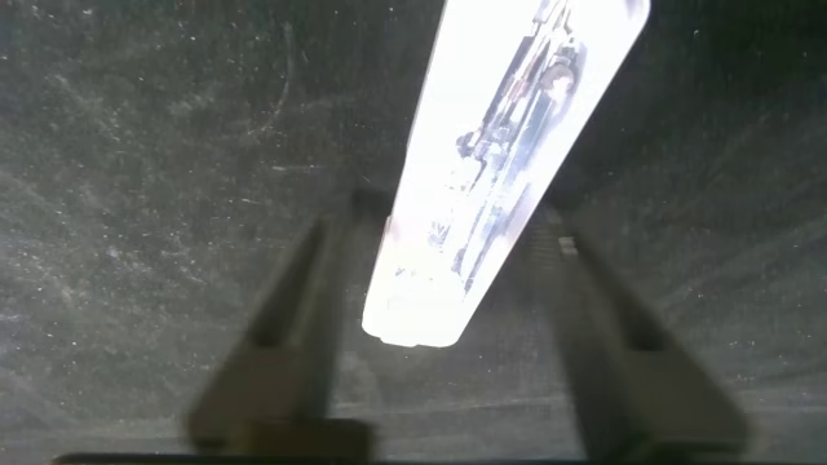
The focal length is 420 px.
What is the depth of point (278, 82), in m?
0.098
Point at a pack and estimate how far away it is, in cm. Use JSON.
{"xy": [503, 142], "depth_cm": 9.5}
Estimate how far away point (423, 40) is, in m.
0.089
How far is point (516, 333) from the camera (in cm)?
16.5
